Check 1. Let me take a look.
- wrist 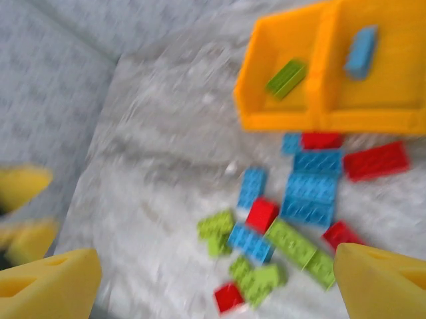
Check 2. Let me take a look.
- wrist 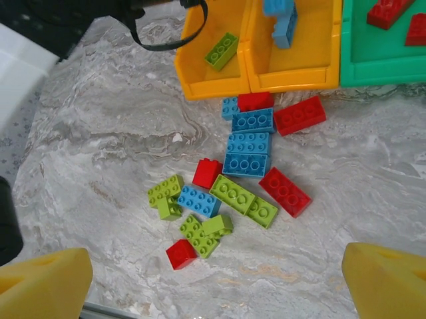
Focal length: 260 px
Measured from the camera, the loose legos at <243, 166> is 375 millimeters away.
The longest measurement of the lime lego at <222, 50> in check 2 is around 65 millimeters.
